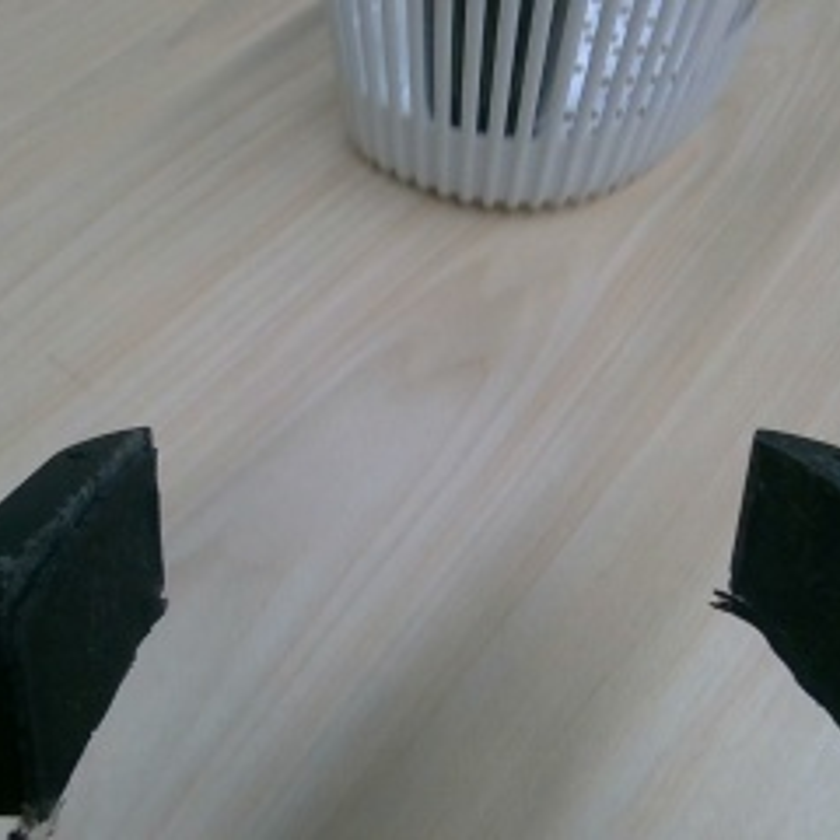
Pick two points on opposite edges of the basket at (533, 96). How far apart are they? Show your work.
Physical span ≈ 11.3 cm
Edge pixels: (344, 105), (708, 105)
Apparent span = 708 − 344 = 364 px
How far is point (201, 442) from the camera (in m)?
0.21
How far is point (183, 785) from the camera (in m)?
0.16
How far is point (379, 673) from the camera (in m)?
0.17
